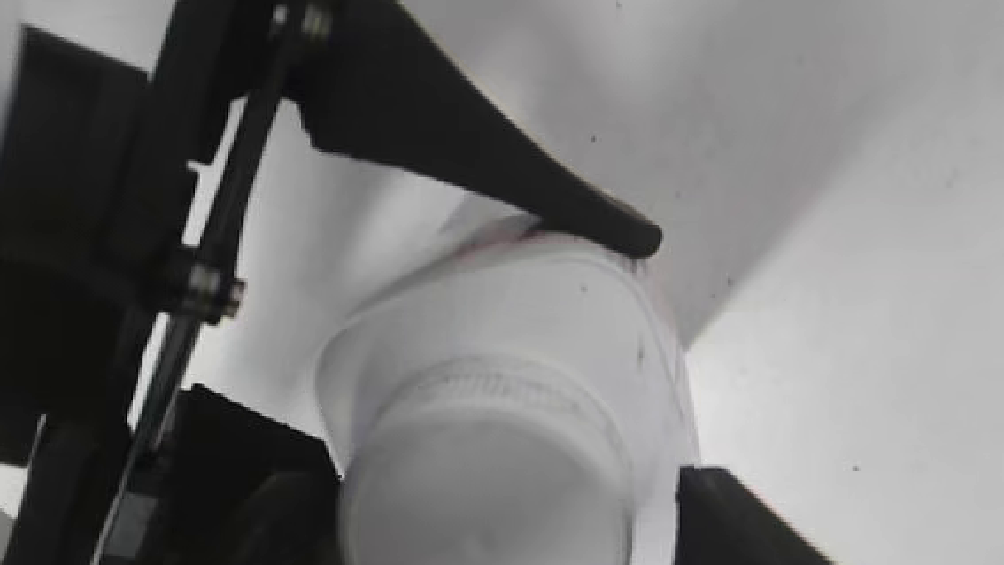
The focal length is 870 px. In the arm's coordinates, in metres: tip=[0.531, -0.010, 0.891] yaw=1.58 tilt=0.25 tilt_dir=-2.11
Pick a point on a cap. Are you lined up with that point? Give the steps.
Cap: at (487, 555)
Where the gripper would land: (498, 536)
Error right in the image ≈ 0.000 m
Error up in the image ≈ 0.002 m
Image right, in the arm's axes = (cos(yaw), sin(yaw)) = (cos(1.58), sin(1.58)) = (-0.009, 1.000)
Image up, in the arm's axes = (-sin(yaw), cos(yaw)) = (-1.000, -0.009)
Move = error right · image right + error up · image up = 0.000 · (-0.009, 1.000) + 0.002 · (-1.000, -0.009) = (-0.002, 0.000) m
Target = tip + move = (0.531, -0.010) + (-0.002, 0.000) = (0.529, -0.010) m
Length of the move = √((-0.002)² + 0.000²) = 0.002 m
Lined up (within 0.02 m)? 0.002 < 0.02, so yes
